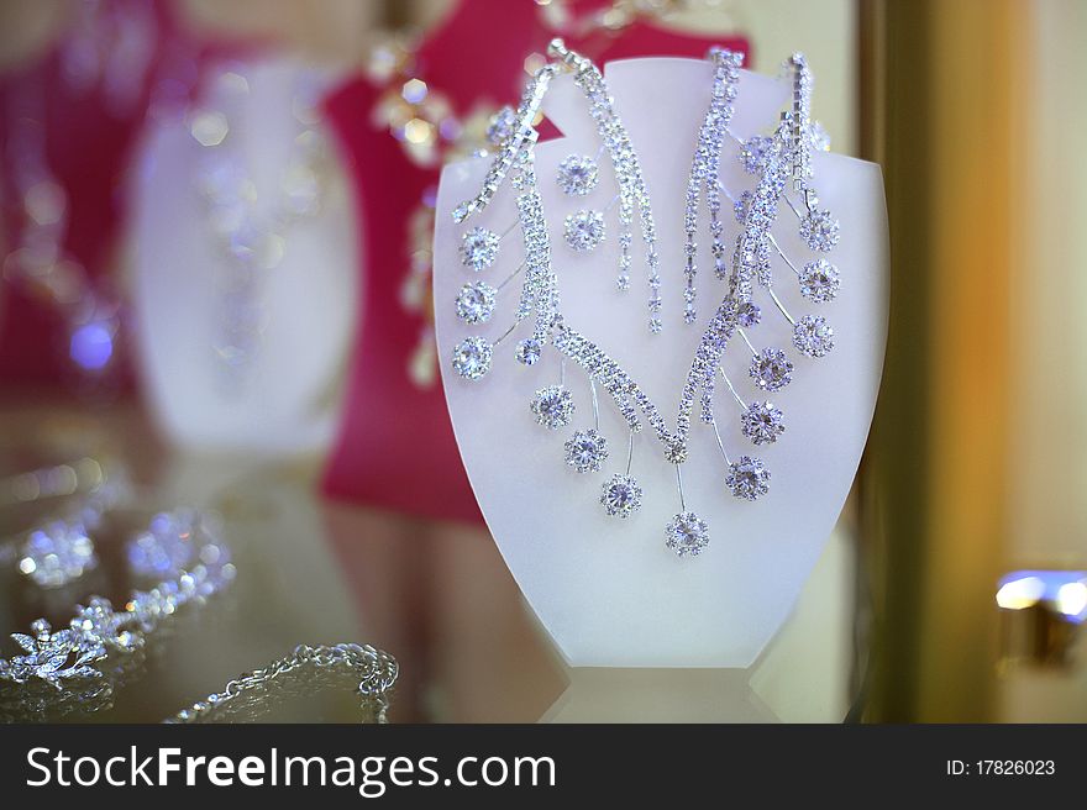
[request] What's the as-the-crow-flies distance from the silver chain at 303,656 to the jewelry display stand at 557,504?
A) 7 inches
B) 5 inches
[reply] B)
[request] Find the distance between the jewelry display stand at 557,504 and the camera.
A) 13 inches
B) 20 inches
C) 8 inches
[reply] B)
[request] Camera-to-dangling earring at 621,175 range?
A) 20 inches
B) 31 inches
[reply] A)
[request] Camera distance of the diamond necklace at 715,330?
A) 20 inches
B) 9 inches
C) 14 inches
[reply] A)
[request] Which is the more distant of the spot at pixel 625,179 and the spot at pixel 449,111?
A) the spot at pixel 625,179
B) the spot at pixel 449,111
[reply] B)
